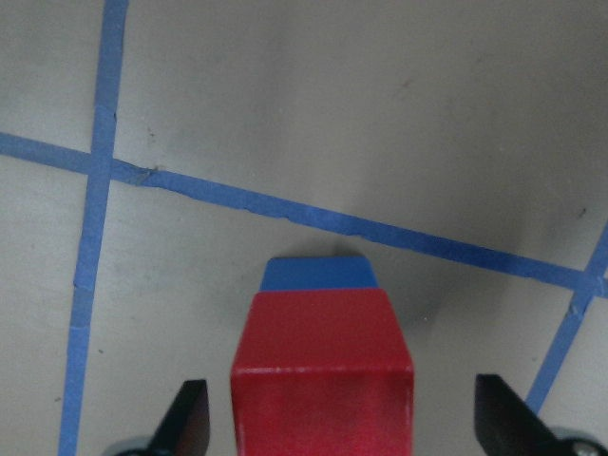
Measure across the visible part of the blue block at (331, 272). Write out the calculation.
True size ≈ 4.8 cm
Edge pixels: (264, 274), (373, 271)
Apparent size = sqrt((373 - 264)^2 + (274 - 271)^2) = 109 px
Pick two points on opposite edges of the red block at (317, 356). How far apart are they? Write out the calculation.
True size ≈ 4.9 cm
Edge pixels: (235, 356), (409, 356)
Apparent size = 409 - 235 = 174 px
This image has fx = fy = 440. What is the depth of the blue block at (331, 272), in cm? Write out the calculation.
Depth = focal length * true size / apparent size = 440 * 4.8 / 109 = 19.4 cm
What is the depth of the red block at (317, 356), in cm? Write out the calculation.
Depth = focal length * true size / apparent size = 440 * 4.9 / 174 = 12.4 cm
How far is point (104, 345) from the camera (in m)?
0.227
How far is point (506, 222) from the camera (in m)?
0.205
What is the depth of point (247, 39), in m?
0.184
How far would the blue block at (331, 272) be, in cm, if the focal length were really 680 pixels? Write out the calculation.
Depth = focal length * true size / apparent size = 680 * 4.8 / 109 = 29.9 cm
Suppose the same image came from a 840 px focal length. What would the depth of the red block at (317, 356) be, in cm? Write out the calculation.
Depth = focal length * true size / apparent size = 840 * 4.9 / 174 = 23.7 cm
